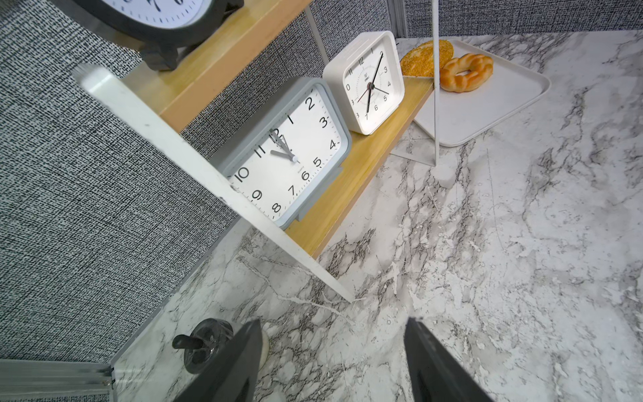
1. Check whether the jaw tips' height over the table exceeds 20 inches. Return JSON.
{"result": false}
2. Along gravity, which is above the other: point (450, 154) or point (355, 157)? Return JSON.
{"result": "point (355, 157)"}
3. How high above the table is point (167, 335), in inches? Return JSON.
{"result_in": 0.0}
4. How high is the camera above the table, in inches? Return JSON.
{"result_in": 14.2}
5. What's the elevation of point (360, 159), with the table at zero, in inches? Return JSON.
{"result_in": 6.2}
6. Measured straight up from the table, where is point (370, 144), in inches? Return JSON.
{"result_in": 6.2}
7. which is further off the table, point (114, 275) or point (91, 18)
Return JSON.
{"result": "point (91, 18)"}
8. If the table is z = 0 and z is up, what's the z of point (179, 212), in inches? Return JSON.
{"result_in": 3.3}
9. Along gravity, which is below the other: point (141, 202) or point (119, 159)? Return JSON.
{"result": "point (141, 202)"}
